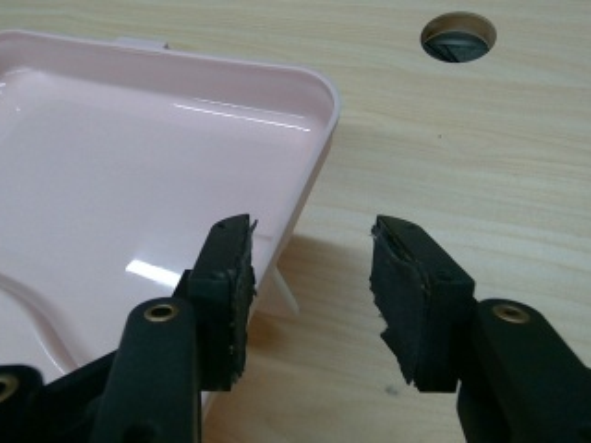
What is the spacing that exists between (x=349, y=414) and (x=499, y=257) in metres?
0.114

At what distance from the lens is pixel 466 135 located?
253mm

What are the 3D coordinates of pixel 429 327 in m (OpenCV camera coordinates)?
(0.025, 0.020, 0.075)

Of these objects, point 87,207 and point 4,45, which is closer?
point 87,207

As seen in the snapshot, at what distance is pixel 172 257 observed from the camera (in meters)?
0.173

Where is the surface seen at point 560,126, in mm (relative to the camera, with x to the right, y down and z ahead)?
(158, -57, 245)

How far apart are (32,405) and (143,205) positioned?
0.461 feet

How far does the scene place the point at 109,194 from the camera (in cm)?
19.0

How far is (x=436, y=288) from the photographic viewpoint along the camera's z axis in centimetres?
7.3

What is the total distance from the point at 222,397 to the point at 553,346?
0.185 meters

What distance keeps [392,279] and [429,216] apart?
157 millimetres

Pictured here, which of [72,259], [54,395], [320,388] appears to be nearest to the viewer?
[54,395]

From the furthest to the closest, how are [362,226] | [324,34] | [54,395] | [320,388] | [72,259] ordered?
1. [324,34]
2. [362,226]
3. [320,388]
4. [72,259]
5. [54,395]

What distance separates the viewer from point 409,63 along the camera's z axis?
286 millimetres

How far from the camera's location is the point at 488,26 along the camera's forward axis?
288 millimetres

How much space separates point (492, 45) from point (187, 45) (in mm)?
237

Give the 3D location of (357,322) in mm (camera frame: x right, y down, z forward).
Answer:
(33, 54, 218)

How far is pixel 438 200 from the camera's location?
239 mm

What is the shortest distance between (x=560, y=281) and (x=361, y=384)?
0.114 metres

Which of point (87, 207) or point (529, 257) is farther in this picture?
point (529, 257)

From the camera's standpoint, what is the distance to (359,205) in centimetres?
24.6

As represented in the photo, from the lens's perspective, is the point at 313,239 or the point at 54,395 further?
the point at 313,239

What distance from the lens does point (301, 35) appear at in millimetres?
317
